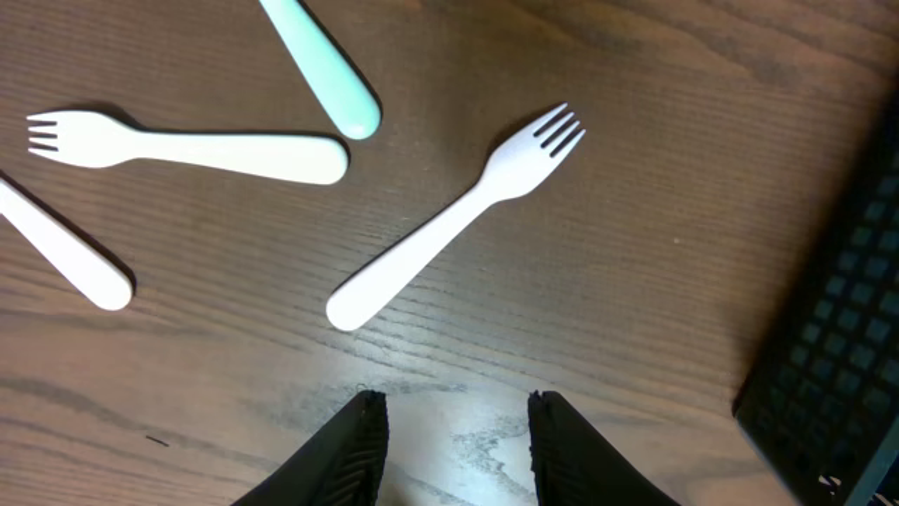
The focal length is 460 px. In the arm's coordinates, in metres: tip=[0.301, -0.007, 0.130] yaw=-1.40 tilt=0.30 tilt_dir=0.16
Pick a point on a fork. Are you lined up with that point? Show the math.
Fork: pixel (535, 149)
Where the gripper would land: (450, 276)
Offset right in the picture ≈ 0.039 m
Offset up in the picture ≈ 0.064 m
Picture right, in the arm's axes = (cos(yaw), sin(yaw)) = (cos(-1.40), sin(-1.40)) = (0.170, -0.985)
Picture up, in the arm's axes = (-sin(yaw), cos(yaw)) = (0.985, 0.170)
Move = offset right · picture right + offset up · picture up = 0.039 · (0.170, -0.985) + 0.064 · (0.985, 0.170) = (0.070, -0.028) m
Target = tip + move = (0.301, -0.007) + (0.070, -0.028) = (0.371, -0.035) m
Distance to move = √(0.070² + (-0.028)²) = 0.075 m
Lined up (within 0.02 m)? 0.075 ≥ 0.02, so no
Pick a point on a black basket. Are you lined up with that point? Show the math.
Black basket: pixel (816, 408)
Where the gripper would land: (450, 276)
Offset right in the picture ≈ 0.166 m
Offset up in the picture ≈ -0.050 m
Picture right, in the arm's axes = (cos(yaw), sin(yaw)) = (cos(-1.40), sin(-1.40)) = (0.170, -0.985)
Picture up, in the arm's axes = (-sin(yaw), cos(yaw)) = (0.985, 0.170)
Move = offset right · picture right + offset up · picture up = 0.166 · (0.170, -0.985) + (-0.050) · (0.985, 0.170) = (-0.021, -0.172) m
Target = tip + move = (0.301, -0.007) + (-0.021, -0.172) = (0.280, -0.179) m
Distance to move = √((-0.021)² + (-0.172)²) = 0.173 m
Lined up (within 0.02 m)? 0.173 ≥ 0.02, so no
